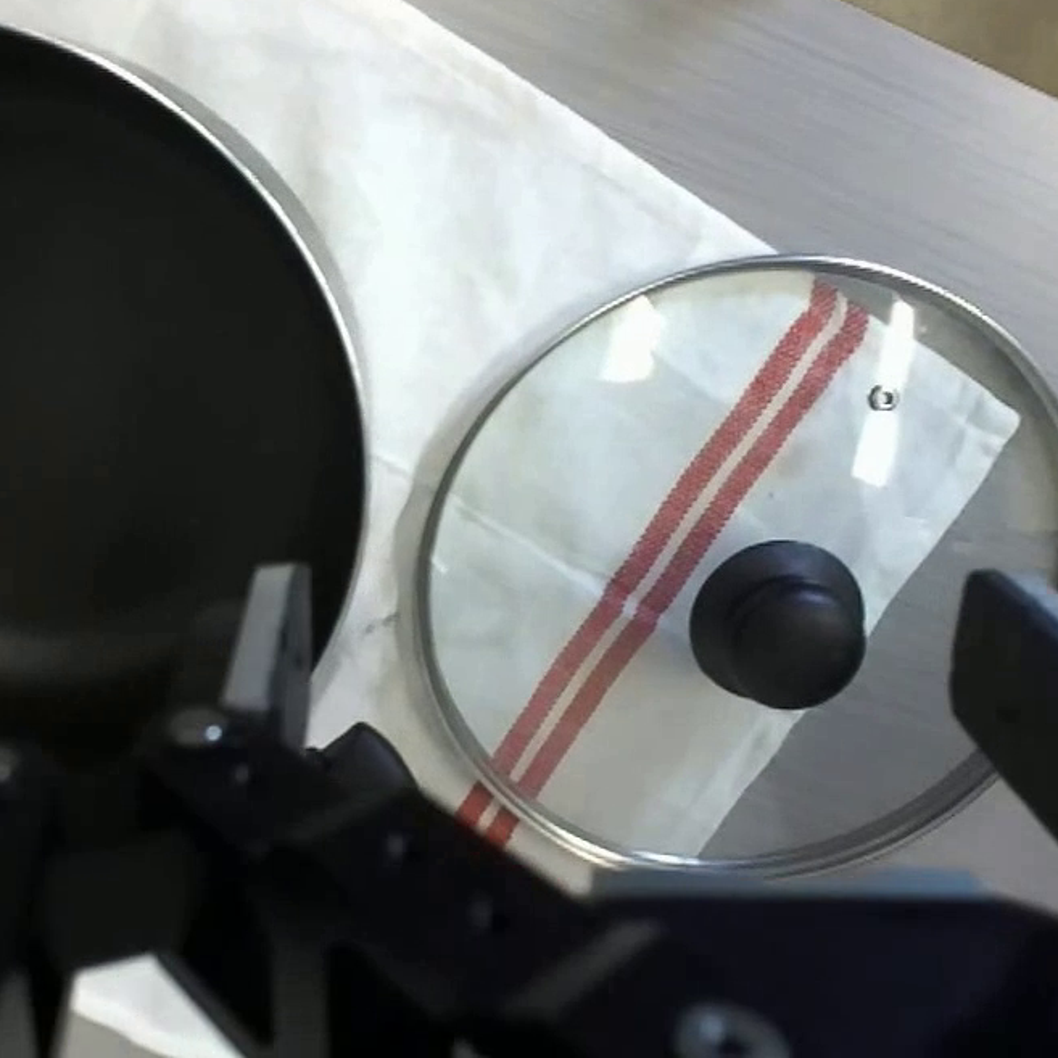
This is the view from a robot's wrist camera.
Which side of centre would the black knob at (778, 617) appear on in a copy of this photo wrongly mirrored left-to-right twice, left or right?
Right.

If the black knob were dragged vertically to the bottom of the photo, would the bottom-right quarter contain it?
Yes.

If a hook dragged the lid horizontally until it reached the nearer side edge of the picture, would it move left or right?
Right.

